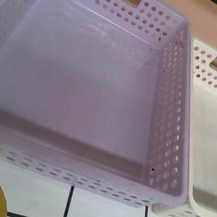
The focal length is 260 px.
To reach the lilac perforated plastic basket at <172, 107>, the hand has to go right.
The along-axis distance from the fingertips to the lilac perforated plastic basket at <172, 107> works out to 26 centimeters.
